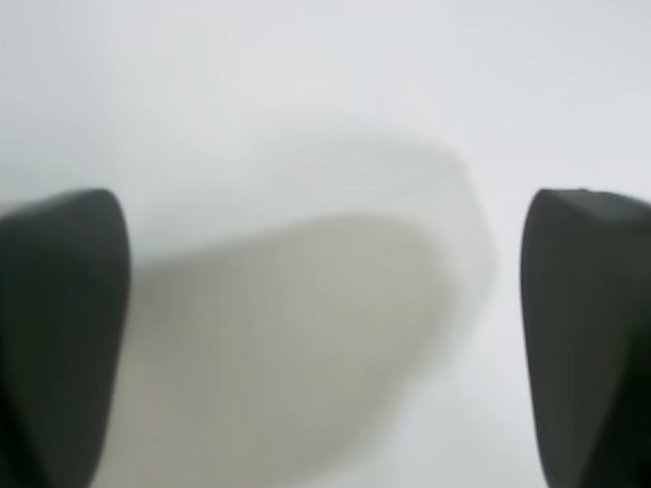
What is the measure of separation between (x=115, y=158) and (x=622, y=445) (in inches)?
3.50

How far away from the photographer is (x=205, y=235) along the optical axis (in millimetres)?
127

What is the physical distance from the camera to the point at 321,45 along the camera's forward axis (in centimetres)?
12.6

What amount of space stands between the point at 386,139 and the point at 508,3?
32mm

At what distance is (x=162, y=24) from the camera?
0.402 ft

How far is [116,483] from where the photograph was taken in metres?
0.13

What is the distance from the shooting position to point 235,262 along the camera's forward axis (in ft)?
0.42

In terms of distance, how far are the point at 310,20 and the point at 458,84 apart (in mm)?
28

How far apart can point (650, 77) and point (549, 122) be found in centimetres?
2.1

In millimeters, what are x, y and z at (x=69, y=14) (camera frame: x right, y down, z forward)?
(-41, -37, 121)

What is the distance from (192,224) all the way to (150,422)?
3.6cm

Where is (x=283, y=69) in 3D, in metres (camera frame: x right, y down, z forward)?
(-0.007, -0.029, 0.126)

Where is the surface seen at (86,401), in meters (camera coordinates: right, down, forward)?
(-0.030, 0.020, 0.093)

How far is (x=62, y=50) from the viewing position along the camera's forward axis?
12.1 cm

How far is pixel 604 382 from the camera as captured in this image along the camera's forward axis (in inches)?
3.05

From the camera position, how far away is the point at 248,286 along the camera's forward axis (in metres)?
0.13

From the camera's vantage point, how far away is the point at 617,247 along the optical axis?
7.7 cm
